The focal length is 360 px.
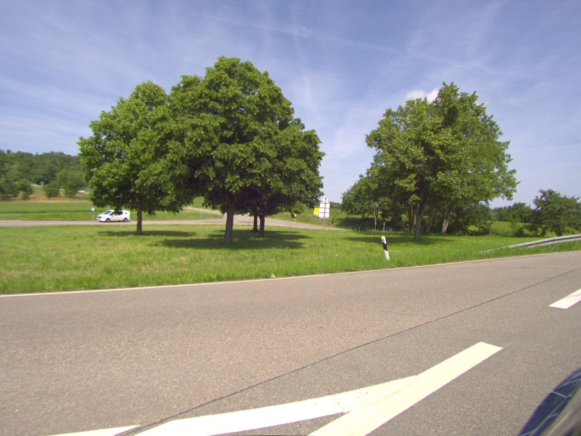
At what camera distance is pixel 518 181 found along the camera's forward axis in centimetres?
4013

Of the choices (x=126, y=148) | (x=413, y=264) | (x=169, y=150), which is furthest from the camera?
(x=126, y=148)

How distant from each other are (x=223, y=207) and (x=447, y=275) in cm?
1428

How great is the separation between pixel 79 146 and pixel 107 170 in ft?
12.1

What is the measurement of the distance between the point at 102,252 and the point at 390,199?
19.4 m

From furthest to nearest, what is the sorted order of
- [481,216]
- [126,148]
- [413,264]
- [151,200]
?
1. [481,216]
2. [151,200]
3. [126,148]
4. [413,264]

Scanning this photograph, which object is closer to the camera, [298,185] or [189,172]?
[189,172]

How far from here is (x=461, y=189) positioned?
24626 millimetres

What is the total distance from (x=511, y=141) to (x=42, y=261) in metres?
46.9

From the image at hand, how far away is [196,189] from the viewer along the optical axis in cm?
1886

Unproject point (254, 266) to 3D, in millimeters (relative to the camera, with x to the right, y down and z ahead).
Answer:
(-1122, 1447, 11135)

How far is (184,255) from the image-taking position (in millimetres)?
15810

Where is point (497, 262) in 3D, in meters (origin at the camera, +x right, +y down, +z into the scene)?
(7.07, 1.46, 12.73)

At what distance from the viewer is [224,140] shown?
66.8 feet

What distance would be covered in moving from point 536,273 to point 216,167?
1321 cm

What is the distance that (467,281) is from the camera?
8788 millimetres

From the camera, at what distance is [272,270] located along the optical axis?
9593 millimetres

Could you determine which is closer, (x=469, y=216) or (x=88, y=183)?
(x=88, y=183)

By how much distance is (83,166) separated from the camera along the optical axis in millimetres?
31218

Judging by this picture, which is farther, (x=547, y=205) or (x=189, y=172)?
(x=547, y=205)

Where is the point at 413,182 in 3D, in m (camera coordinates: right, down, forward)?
(8.26, -2.27, 24.74)

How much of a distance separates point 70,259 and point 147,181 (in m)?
5.42

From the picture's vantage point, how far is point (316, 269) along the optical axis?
10430 mm
